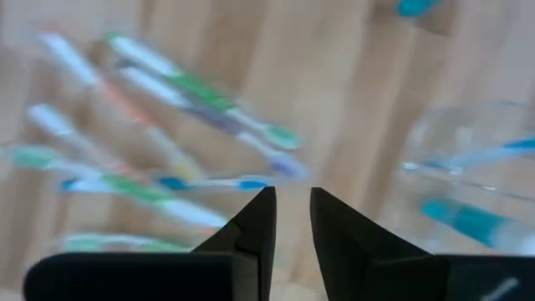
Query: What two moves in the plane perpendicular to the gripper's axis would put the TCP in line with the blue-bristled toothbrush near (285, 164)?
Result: right: 0.006 m; down: 0.044 m
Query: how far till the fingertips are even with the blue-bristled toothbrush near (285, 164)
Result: 0.135 m
